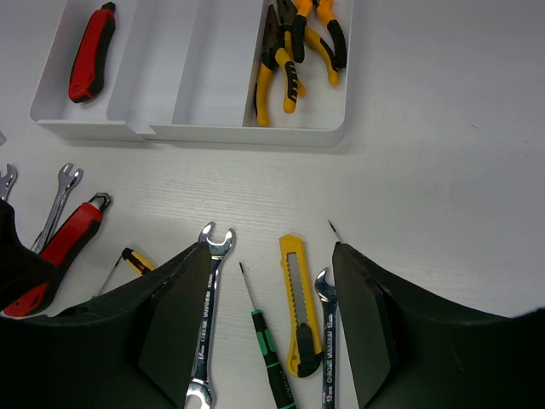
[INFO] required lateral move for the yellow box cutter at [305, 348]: Right.
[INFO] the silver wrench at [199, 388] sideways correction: 0.06m left.
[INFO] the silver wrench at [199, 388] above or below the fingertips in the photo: Below.
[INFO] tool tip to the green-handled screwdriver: 0.19m.
